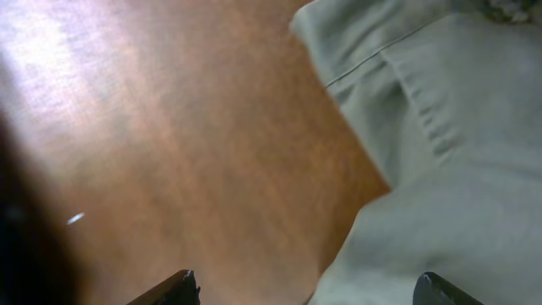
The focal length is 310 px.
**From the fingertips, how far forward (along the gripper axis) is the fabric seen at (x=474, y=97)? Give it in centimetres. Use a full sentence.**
Depth-wise, along the approach, the fabric seen at (x=474, y=97) lies in front of the fingers by 6.8cm.

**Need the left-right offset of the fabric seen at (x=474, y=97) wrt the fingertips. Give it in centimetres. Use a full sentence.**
The side offset from the fingertips to the fabric seen at (x=474, y=97) works out to 7.5cm right.

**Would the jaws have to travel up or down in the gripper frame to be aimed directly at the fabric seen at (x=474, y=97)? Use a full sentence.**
In gripper coordinates, the vertical direction toward the fabric seen at (x=474, y=97) is up.

